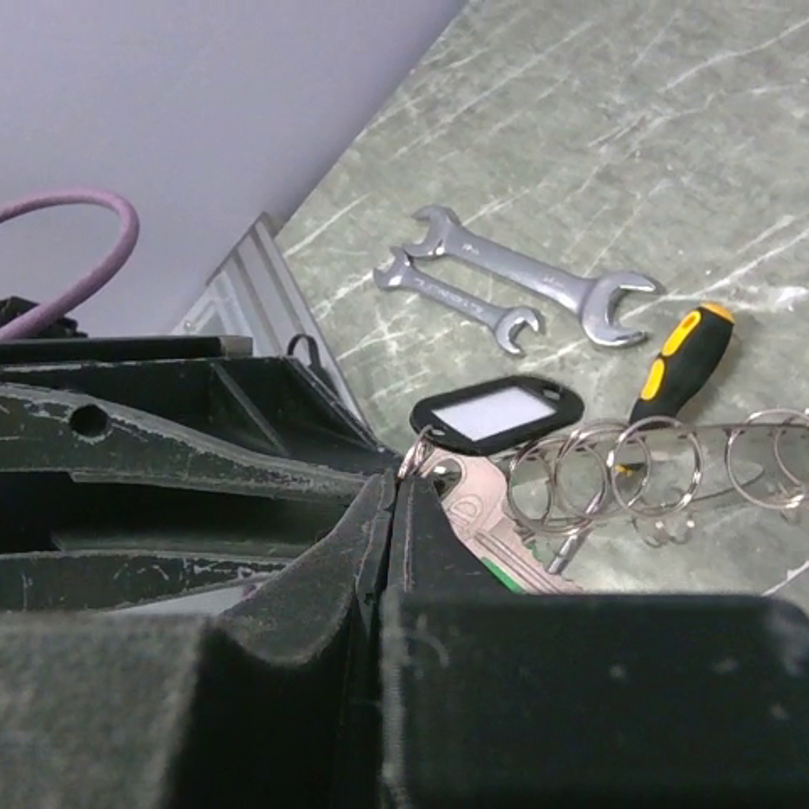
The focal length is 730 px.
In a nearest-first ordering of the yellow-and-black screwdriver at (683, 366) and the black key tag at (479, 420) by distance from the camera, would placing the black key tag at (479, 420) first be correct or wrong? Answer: correct
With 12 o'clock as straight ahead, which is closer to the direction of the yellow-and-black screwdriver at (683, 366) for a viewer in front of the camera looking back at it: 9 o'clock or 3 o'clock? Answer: 9 o'clock
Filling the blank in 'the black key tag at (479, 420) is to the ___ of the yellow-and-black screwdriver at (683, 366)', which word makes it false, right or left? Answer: right
